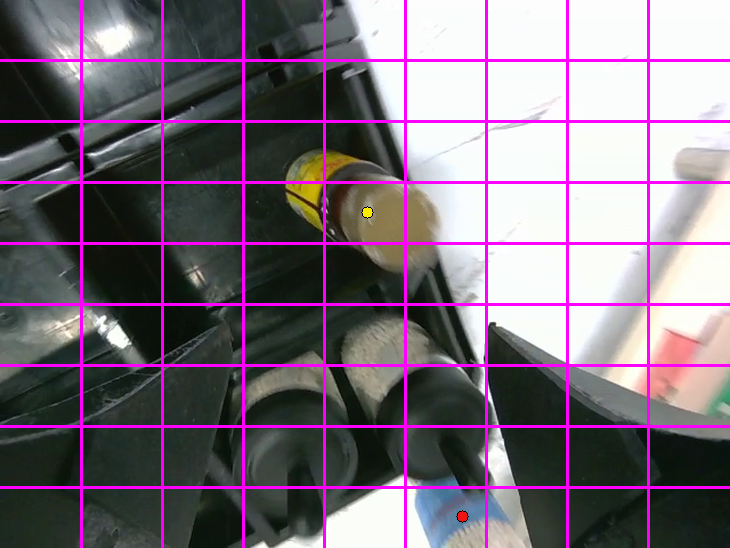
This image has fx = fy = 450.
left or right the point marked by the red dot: right
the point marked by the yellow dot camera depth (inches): 5.6
